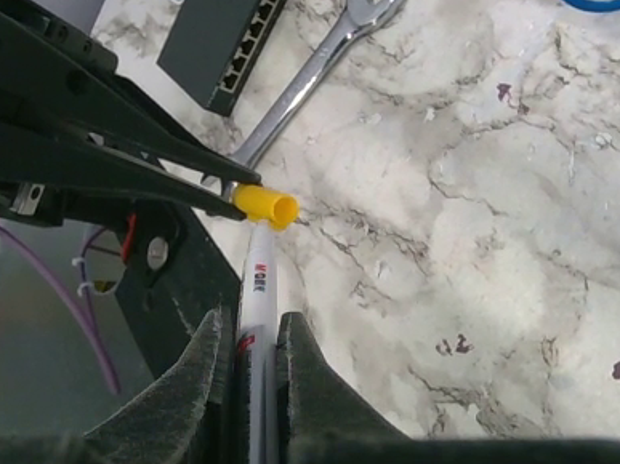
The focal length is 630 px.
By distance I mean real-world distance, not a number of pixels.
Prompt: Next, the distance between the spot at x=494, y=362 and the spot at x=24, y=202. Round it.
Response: approx. 9 inches

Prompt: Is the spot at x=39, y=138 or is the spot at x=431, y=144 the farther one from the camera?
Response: the spot at x=431, y=144

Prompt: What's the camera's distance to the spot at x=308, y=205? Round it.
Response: approx. 17 inches

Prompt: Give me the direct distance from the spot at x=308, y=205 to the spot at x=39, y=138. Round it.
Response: approx. 9 inches

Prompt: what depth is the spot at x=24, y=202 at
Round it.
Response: approx. 10 inches

